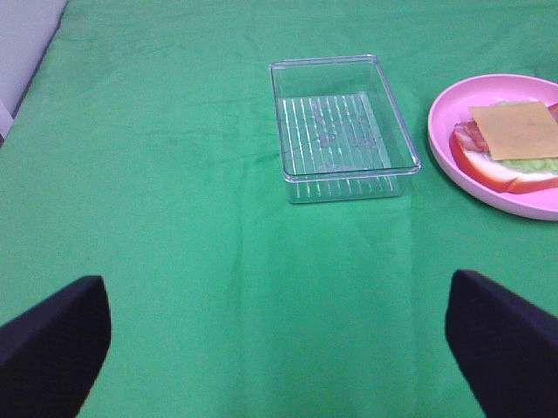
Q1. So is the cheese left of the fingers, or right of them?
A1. right

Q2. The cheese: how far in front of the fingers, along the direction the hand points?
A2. 357mm

